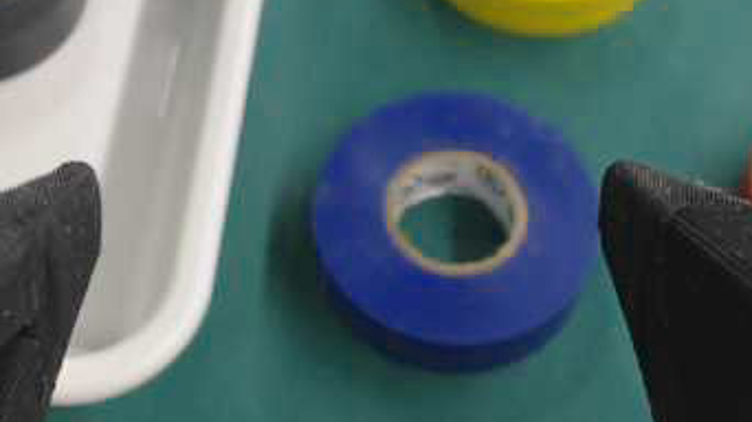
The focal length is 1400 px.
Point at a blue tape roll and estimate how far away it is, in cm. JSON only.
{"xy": [436, 315], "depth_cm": 34.7}
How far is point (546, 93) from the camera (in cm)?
40.3
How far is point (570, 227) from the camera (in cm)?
35.9
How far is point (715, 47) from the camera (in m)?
0.412
